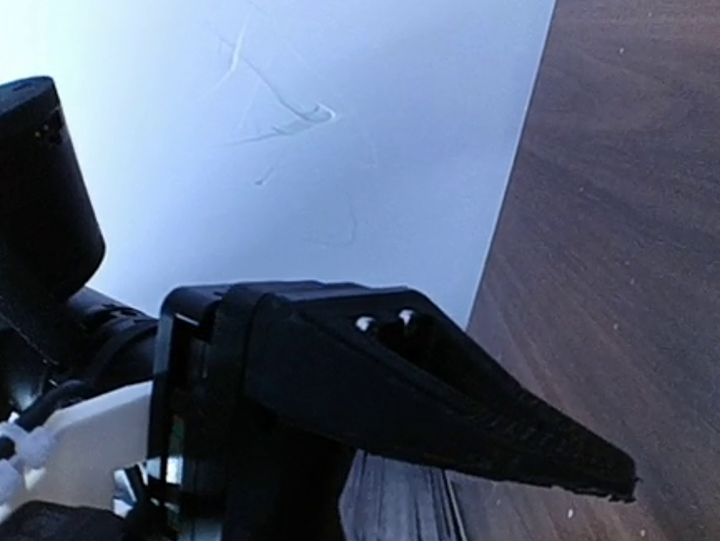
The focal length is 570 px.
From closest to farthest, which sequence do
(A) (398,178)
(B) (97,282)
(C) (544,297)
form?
(C) (544,297) → (A) (398,178) → (B) (97,282)

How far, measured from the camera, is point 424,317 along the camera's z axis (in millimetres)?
107

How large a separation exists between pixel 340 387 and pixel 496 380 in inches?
1.13

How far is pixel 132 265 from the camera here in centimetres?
47.3

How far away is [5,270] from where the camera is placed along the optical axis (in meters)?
0.132

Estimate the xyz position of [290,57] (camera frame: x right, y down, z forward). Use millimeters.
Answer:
(-54, -159, 401)

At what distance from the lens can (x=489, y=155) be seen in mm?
416

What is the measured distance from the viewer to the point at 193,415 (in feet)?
0.361

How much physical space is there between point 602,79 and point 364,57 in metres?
0.196

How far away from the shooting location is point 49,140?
137mm

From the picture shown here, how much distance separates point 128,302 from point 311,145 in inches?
8.72

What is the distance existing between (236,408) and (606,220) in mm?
190

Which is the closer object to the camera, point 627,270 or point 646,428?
point 646,428

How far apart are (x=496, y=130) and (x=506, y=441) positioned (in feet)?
1.160

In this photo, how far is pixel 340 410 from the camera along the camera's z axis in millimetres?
98

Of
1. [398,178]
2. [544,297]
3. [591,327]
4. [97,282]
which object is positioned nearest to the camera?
[591,327]

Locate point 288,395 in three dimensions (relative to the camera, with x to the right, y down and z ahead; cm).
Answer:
(-1.3, 2.3, 10.1)

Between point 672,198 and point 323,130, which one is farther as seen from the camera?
point 323,130

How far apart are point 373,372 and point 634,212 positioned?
0.163 metres

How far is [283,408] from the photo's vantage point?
102 millimetres

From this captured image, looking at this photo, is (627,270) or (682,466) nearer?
(682,466)

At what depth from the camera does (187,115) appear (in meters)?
0.421

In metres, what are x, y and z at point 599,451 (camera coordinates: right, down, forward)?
(0.044, 0.034, 0.094)
